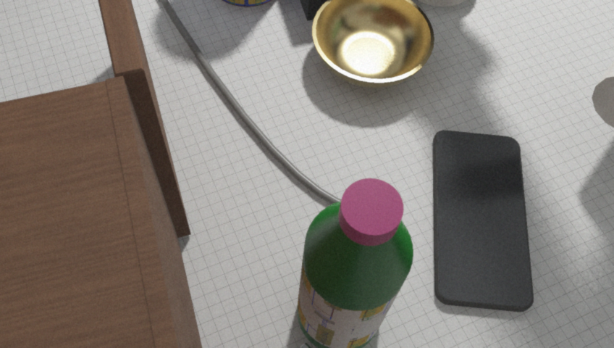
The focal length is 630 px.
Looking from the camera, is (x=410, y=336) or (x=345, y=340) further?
(x=410, y=336)

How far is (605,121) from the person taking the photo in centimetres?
48.3

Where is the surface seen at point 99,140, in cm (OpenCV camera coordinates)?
(-9.2, -1.5, 27.8)

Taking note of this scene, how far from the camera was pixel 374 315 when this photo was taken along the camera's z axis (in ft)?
1.183

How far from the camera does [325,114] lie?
53.1 cm

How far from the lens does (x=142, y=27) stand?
56.7 centimetres

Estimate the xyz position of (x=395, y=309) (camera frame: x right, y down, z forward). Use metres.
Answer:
(0.064, 0.098, 0.453)

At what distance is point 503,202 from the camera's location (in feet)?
1.606

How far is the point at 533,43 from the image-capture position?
0.580m

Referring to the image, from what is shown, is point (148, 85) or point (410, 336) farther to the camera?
point (410, 336)

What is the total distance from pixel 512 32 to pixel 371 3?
13.7cm

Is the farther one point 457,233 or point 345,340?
point 457,233

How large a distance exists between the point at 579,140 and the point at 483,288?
0.169 metres

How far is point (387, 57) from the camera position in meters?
0.559

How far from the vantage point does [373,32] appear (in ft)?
1.877

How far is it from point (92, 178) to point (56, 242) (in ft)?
0.101

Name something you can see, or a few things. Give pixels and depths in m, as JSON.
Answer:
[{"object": "bowl", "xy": [373, 40], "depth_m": 0.567}, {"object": "phone", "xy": [480, 222], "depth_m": 0.480}, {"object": "bottle", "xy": [353, 265], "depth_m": 0.317}]

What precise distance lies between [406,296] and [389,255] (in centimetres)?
15.1
